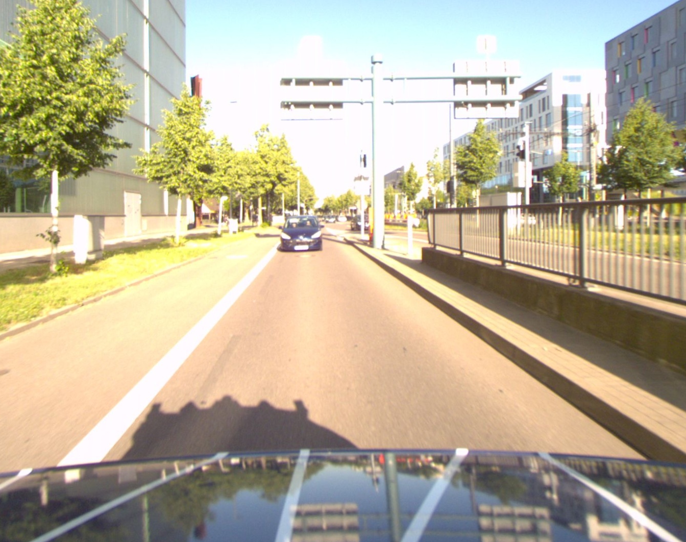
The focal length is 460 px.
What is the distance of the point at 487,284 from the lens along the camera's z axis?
810 cm

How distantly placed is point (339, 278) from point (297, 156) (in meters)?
39.1

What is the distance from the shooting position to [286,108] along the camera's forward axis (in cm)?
1801

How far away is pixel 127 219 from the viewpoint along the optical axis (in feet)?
86.1

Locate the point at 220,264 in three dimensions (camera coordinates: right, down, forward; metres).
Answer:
(-4.23, -0.23, 15.57)

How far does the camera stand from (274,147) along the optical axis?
49.1 meters

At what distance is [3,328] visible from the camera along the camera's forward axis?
249 inches

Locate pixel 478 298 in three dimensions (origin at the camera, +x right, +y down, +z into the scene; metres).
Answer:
(2.24, 0.44, 8.22)

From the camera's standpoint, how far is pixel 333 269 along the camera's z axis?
13800mm

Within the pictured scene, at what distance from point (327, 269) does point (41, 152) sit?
7887 mm

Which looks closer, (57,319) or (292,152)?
(57,319)

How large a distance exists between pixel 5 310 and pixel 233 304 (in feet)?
12.7

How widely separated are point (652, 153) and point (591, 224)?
28.8 meters

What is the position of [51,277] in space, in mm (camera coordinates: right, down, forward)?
(-6638, 161, 10081)

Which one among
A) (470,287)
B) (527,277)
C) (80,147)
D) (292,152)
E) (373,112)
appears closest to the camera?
(527,277)

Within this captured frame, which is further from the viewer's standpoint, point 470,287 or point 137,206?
point 137,206

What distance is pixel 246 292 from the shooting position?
9984mm

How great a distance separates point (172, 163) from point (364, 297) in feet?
45.6

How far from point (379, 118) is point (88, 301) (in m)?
12.9

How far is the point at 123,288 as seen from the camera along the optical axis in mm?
10054

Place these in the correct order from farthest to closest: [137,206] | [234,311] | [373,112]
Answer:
[137,206] > [373,112] > [234,311]

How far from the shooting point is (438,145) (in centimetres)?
3887

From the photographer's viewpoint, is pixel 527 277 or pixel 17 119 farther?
pixel 17 119
